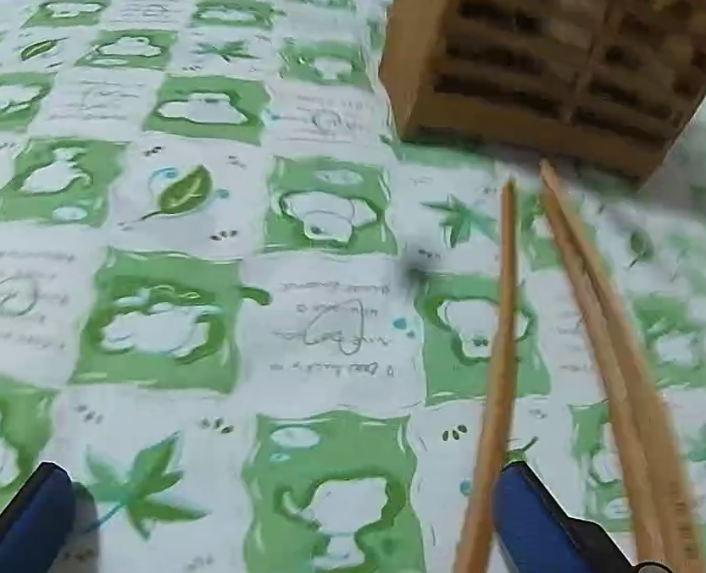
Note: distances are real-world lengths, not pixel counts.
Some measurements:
<question>Tell me how far it is between the spot at pixel 449,425 and the spot at pixel 677,105.</question>
<answer>About 191 mm.</answer>
<question>Tell me how far it is between the spot at pixel 480,564 and the spot at pixel 120,559.</question>
<answer>About 86 mm.</answer>
<question>Tell me how far it is between the spot at pixel 67,414 and the spot at pixel 205,50.</question>
<answer>About 177 mm.</answer>
<question>Who's farther from the camera here, the spot at pixel 120,559 or the spot at pixel 449,425?</question>
<answer>The spot at pixel 449,425.</answer>
